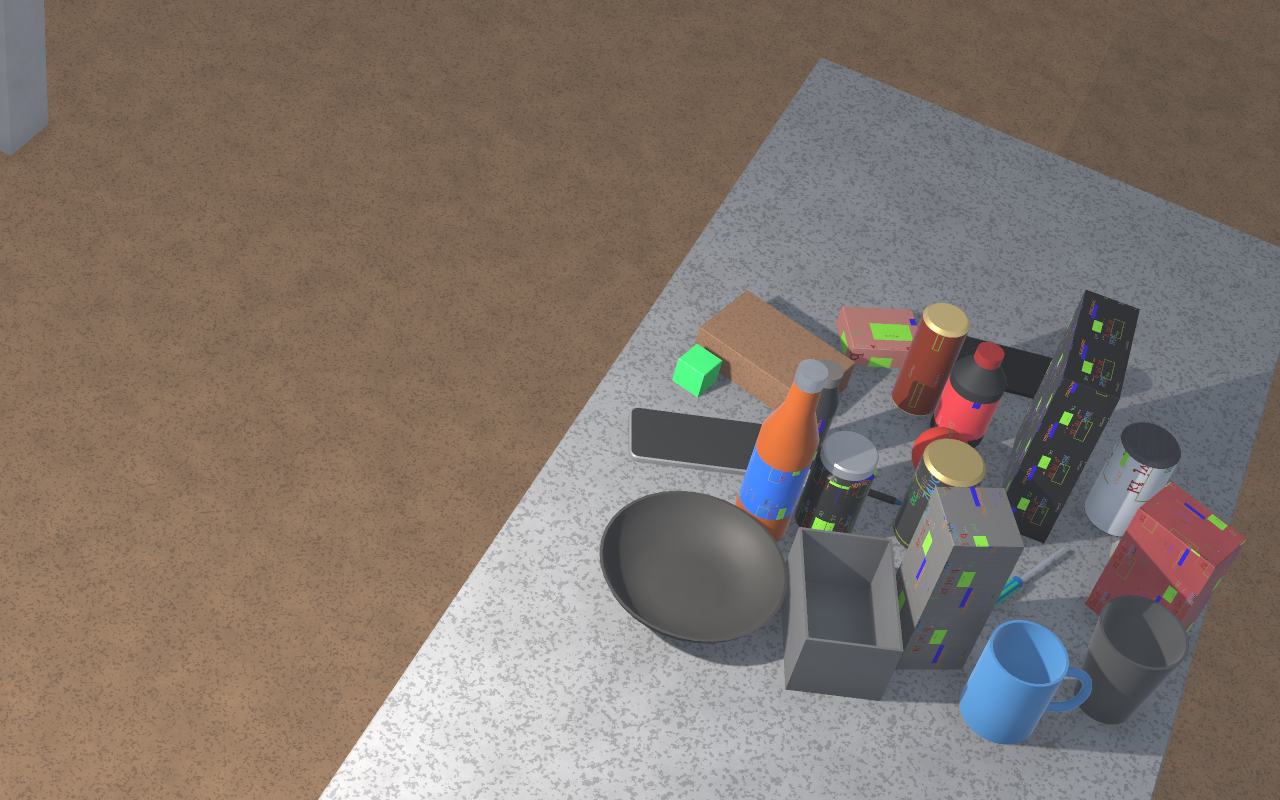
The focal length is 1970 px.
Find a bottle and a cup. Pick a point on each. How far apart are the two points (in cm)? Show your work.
Bottle: pixel (784, 452), depth ≈ 195.6 cm
Cup: pixel (1139, 642), depth ≈ 198.0 cm
Gap across the image ≈ 40.5 cm
Depth gap = 198.0 - 195.6 = 2.4 cm
Total distance = √(gap across the image² + depth gap²) = √(40.5² + 2.4²) = 40.6 cm
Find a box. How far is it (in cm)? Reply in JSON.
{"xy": [764, 348], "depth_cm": 219.9}
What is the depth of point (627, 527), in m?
2.00
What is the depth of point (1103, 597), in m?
2.06
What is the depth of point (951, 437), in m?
2.13
